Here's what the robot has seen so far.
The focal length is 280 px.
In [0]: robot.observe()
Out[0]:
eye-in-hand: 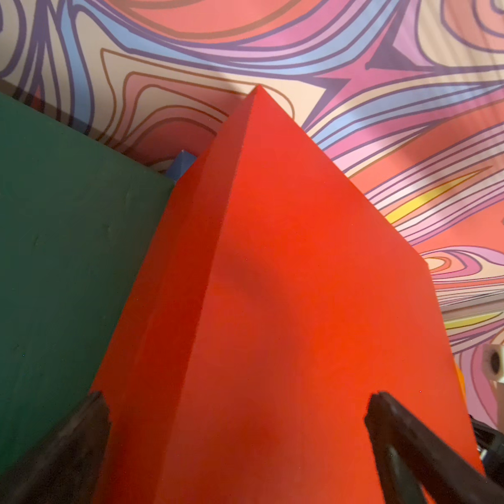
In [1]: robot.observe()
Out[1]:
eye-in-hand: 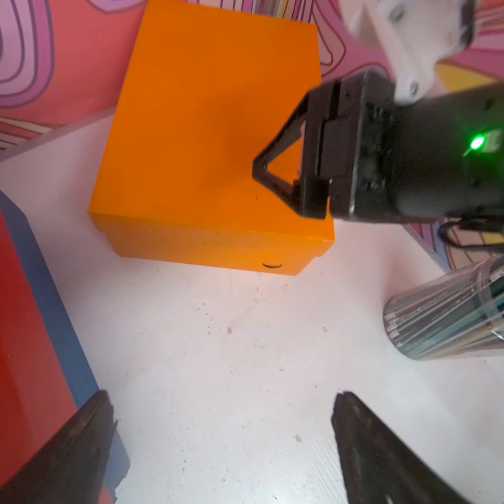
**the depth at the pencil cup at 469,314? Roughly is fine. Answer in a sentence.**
From the lens, the pencil cup at 469,314 is about 266 mm away.

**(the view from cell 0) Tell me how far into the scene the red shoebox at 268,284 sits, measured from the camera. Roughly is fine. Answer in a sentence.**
The camera depth at the red shoebox at 268,284 is 139 mm.

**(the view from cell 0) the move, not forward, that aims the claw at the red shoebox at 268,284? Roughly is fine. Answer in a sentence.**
Lining up the fingers on the red shoebox at 268,284 means moving them 16 mm to the right and 10 mm up.

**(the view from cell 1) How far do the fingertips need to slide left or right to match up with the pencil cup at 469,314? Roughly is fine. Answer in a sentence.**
The sideways correction needed to align the end effector with the pencil cup at 469,314 is 237 mm to the right.

